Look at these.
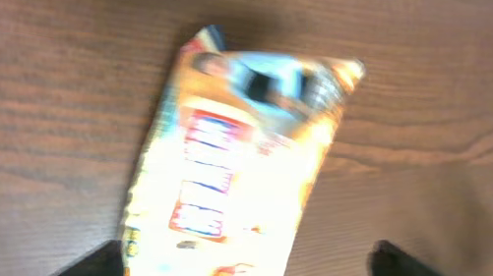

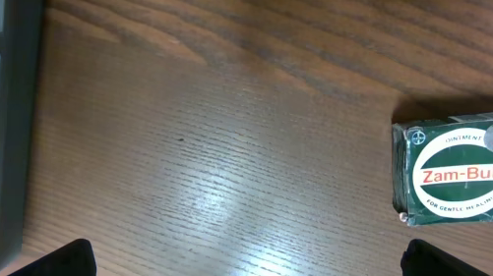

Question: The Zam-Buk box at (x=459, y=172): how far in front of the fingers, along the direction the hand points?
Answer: 8.9 cm.

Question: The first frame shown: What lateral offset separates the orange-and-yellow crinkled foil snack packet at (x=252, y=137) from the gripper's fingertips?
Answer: 0.5 cm right.

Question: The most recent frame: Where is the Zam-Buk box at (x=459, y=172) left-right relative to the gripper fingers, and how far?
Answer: 12.6 cm right.

